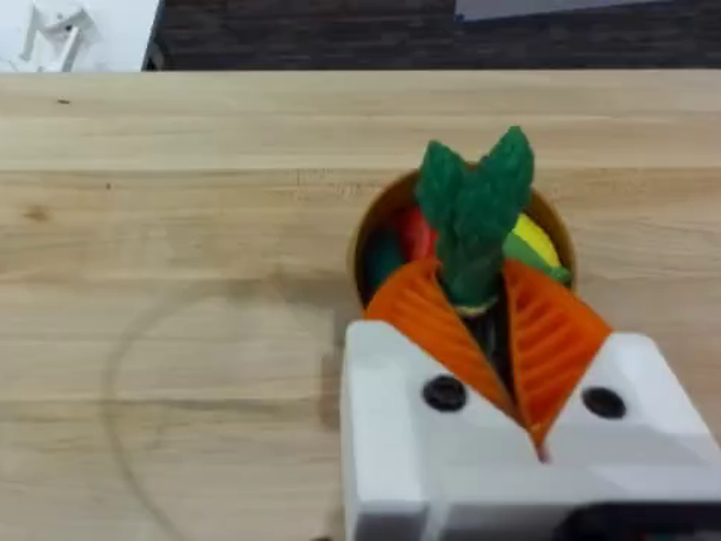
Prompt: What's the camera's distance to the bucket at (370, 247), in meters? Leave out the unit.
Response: 0.369

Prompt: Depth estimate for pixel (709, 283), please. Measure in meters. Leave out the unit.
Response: 0.446

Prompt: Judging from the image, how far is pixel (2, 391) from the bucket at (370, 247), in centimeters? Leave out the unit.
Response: 30.3

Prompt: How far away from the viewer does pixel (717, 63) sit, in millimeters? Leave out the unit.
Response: 1448

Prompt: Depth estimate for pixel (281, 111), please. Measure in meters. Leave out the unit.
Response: 0.453

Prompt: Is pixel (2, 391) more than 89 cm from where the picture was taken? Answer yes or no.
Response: no

